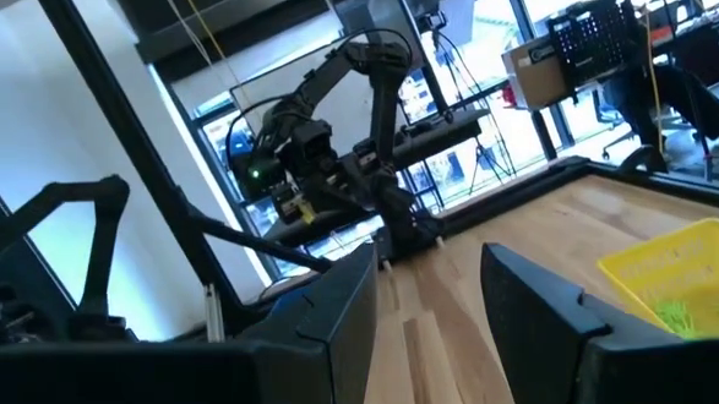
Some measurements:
**Q: lateral offset of the yellow basket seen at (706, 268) from the end effector's fingertips.**
Right 26.8 centimeters.

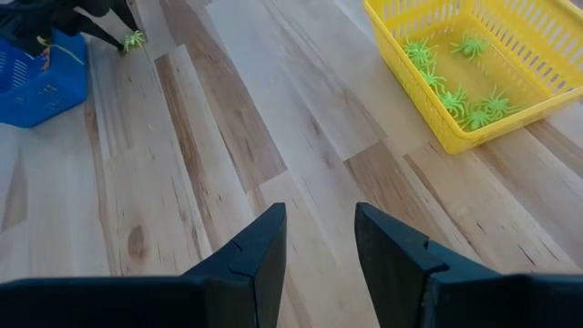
**Q: lateral offset of the yellow basket seen at (531, 28) from the end effector's fingertips.**
Right 16.7 centimeters.

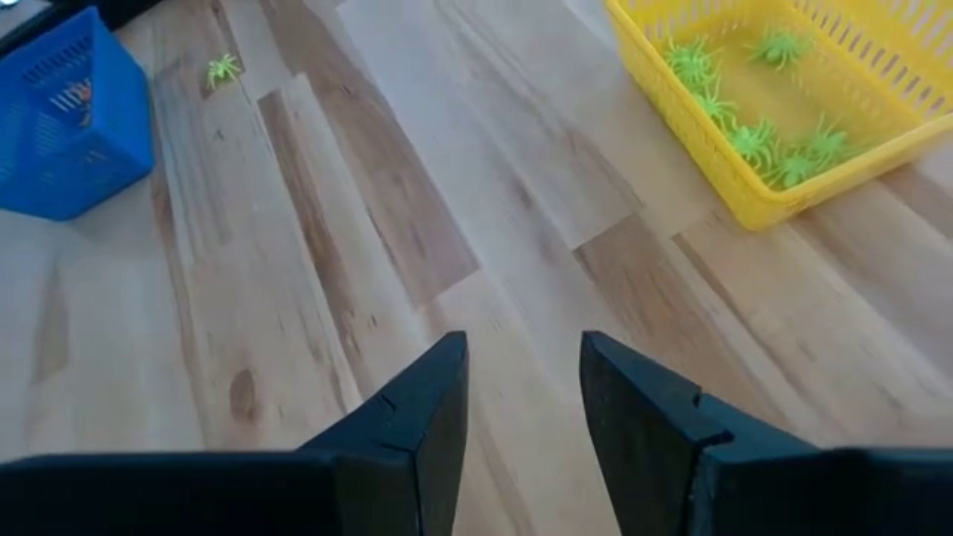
**Q: lateral offset of the spider seen at (749, 139) from the end effector's fingertips.**
Right 11.7 centimeters.

